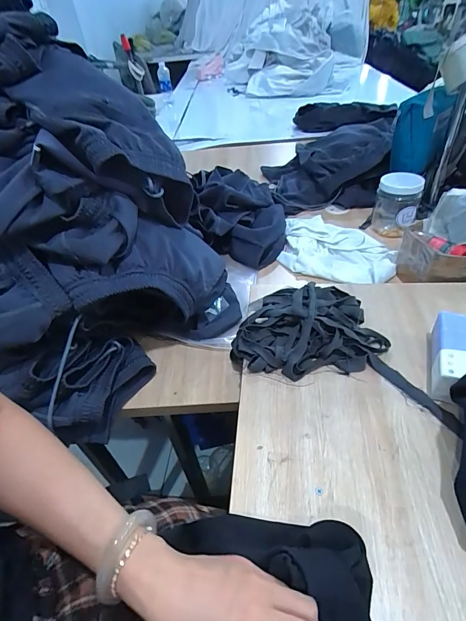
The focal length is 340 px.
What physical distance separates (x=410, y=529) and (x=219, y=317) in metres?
0.416

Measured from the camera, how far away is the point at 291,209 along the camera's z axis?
3.090 ft

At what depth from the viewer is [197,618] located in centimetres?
25.6

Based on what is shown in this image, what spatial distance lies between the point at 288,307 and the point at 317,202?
53.8cm

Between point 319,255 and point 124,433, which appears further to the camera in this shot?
point 124,433

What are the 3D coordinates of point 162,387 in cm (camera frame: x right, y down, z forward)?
(-11.3, 12.4, 55.2)

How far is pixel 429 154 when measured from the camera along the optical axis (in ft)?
2.713

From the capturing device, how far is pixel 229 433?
93.3 centimetres

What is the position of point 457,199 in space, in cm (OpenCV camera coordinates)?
(40.4, -19.9, 61.8)

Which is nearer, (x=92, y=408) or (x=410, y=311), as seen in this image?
(x=92, y=408)

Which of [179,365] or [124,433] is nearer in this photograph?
[179,365]

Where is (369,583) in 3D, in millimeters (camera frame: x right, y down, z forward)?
(120, 240, 303)

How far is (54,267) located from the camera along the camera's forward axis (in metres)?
0.472

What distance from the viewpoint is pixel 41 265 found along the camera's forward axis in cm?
46.7

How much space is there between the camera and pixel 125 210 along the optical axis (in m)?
0.506

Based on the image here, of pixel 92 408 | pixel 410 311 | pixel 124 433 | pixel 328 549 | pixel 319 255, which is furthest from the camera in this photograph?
pixel 124 433

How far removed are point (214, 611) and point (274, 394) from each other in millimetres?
258

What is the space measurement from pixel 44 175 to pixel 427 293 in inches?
25.00

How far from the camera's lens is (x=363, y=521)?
359mm

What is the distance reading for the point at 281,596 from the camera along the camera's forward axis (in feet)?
0.898

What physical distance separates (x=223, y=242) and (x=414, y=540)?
62.5 centimetres

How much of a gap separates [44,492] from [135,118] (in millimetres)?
504

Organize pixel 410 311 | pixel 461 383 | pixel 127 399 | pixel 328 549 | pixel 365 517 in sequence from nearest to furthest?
pixel 328 549 < pixel 365 517 < pixel 461 383 < pixel 127 399 < pixel 410 311
